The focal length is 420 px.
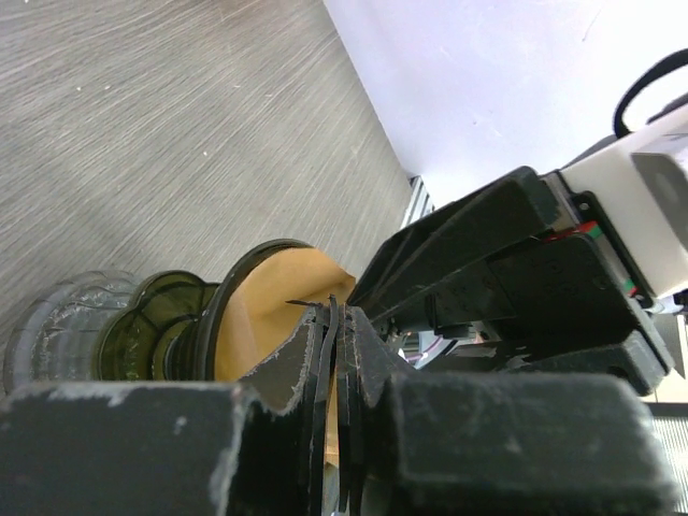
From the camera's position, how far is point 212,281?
1.188 feet

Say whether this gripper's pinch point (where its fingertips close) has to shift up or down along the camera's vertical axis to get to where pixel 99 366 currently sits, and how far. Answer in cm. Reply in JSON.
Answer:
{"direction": "down", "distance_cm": 2.9}

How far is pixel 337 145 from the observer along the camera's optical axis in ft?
1.887

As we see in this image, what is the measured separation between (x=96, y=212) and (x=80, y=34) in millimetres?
131

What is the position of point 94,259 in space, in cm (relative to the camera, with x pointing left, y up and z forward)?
(16.9, 0.0, 28.2)

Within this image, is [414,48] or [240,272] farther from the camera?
[414,48]

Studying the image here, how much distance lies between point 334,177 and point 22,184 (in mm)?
358

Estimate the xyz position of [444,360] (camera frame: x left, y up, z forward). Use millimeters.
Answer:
(-51, -51, 216)

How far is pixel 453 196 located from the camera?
2.704 feet

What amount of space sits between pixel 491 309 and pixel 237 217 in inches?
10.64

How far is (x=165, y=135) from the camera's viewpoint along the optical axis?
13.61 inches

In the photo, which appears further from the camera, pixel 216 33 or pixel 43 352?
pixel 216 33

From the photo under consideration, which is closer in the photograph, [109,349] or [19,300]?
[109,349]

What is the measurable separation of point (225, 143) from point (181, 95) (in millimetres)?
56

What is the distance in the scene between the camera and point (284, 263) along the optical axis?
18.0 cm

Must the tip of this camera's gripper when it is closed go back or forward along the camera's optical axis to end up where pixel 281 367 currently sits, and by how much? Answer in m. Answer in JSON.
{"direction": "back", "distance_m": 0.063}

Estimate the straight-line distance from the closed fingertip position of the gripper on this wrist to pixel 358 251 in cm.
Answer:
42.7

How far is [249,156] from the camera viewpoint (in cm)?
42.7

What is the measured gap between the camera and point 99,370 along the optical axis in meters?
0.188

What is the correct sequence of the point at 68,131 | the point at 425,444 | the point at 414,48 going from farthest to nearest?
1. the point at 414,48
2. the point at 68,131
3. the point at 425,444

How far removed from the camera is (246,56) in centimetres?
44.8

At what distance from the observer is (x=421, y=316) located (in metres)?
0.573

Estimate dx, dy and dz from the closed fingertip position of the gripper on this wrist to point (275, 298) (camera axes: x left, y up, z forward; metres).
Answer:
(0.026, 0.002, 0.029)

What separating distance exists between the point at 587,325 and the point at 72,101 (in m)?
0.337

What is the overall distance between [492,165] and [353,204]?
318mm

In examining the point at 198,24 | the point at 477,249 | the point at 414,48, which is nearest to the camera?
the point at 477,249

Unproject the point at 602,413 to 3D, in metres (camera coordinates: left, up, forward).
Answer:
(-0.020, -0.012, 0.033)
